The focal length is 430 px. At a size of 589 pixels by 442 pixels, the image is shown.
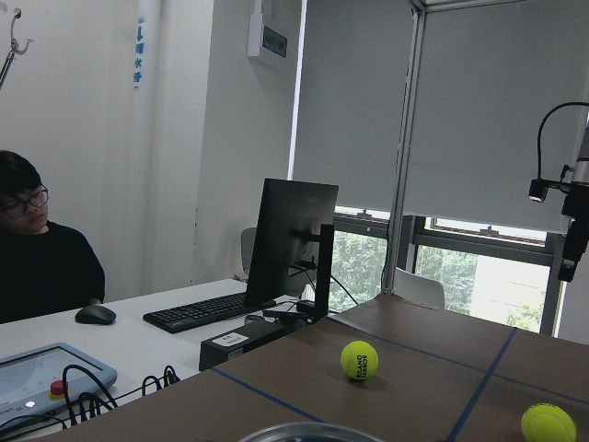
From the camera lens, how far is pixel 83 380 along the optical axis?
0.815 m

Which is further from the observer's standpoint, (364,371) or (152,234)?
(152,234)

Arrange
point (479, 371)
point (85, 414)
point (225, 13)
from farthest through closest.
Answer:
point (225, 13) → point (479, 371) → point (85, 414)

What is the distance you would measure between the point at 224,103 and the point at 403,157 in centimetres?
145.0

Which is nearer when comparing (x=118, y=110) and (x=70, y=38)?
(x=70, y=38)

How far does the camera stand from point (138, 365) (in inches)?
38.04

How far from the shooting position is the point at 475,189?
8.311ft

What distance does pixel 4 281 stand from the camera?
1.326 metres

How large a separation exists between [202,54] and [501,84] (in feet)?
5.605

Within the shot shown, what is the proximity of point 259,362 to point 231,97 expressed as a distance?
201.7 centimetres

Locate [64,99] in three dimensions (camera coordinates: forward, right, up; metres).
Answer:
(2.331, -1.256, 0.672)

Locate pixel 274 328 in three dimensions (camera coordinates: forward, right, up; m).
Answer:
(1.103, -0.051, -0.272)

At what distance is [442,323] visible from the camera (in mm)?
1173

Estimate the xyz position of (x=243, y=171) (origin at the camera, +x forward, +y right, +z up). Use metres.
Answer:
(2.685, -0.322, 0.321)

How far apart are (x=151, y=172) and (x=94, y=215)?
422 mm

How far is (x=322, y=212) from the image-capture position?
4.471 ft

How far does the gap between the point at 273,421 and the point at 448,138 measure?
2.357 metres

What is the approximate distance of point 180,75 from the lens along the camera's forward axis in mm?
2439

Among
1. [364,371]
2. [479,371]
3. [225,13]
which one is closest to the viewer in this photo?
[364,371]

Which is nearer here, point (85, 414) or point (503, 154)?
point (85, 414)

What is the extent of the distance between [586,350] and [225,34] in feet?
7.407

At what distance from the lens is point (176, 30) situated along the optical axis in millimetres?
2456

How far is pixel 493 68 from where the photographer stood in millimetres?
2488
